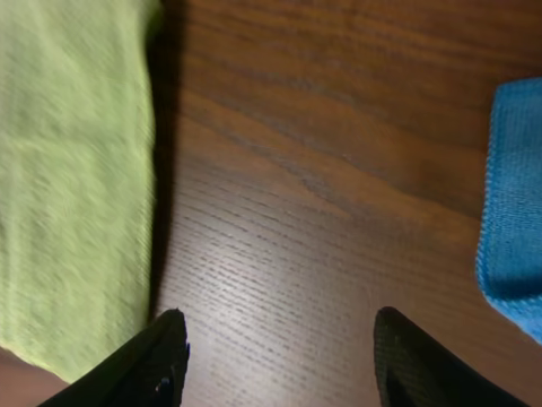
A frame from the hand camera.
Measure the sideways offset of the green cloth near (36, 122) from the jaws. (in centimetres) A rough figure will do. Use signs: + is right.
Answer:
-16
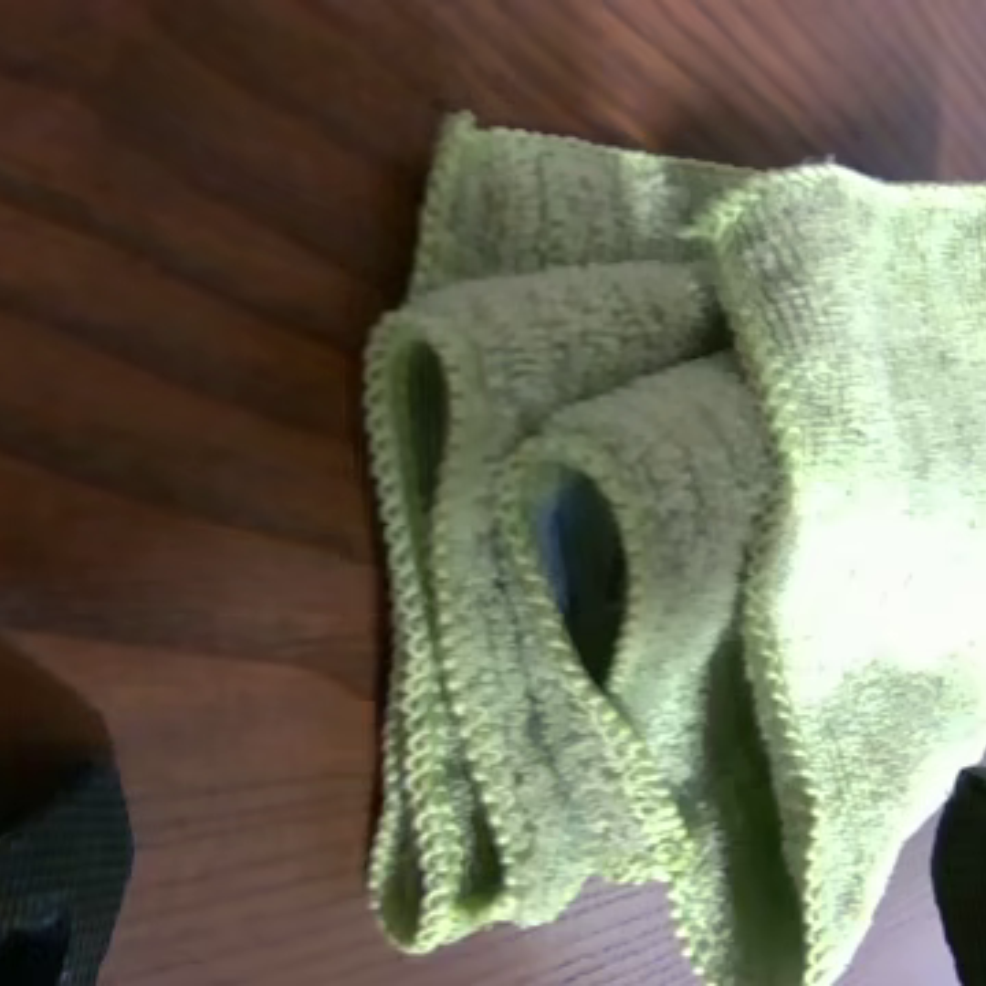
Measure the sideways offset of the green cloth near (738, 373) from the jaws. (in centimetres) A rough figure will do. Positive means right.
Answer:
3
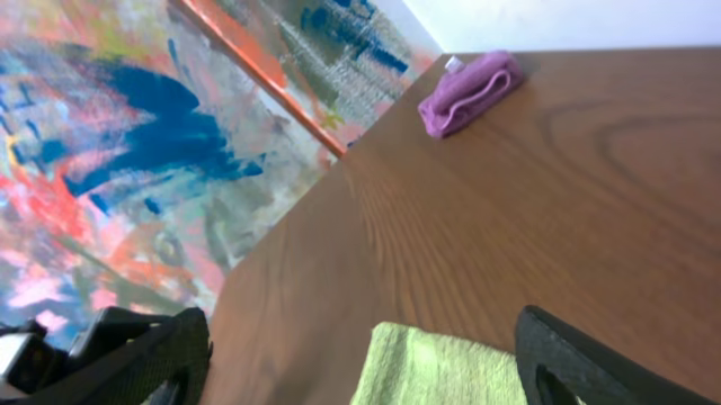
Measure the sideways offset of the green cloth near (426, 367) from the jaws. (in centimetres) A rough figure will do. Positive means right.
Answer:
5
